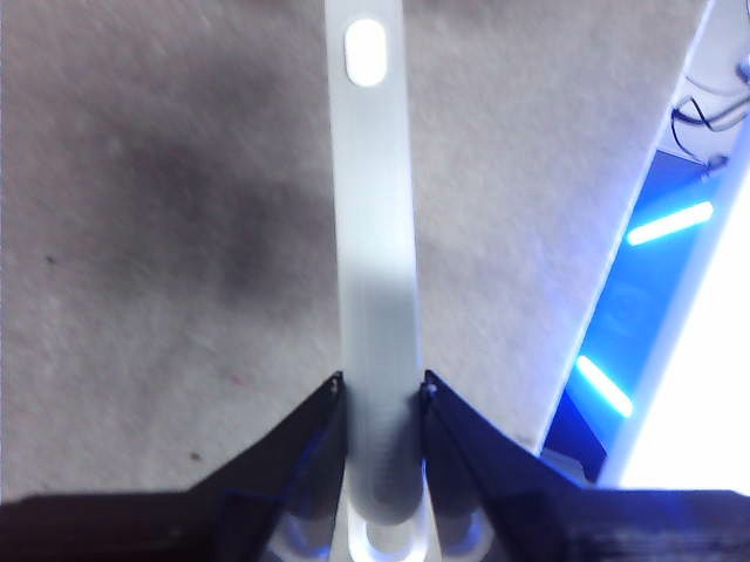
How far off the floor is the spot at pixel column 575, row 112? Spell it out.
Zero centimetres.
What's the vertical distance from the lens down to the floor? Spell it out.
Twenty-five centimetres.
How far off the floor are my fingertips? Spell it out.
Twelve centimetres.
